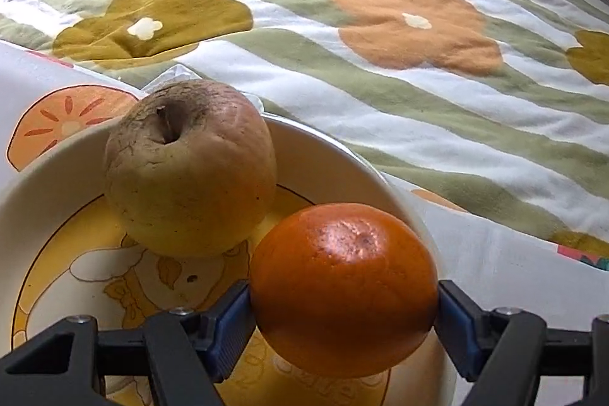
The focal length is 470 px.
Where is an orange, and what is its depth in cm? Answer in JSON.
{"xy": [344, 280], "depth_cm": 11.9}
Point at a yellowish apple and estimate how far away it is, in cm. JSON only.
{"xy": [190, 161], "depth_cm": 15.8}
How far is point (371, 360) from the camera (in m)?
0.122
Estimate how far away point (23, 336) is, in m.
0.158
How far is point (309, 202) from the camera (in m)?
0.223
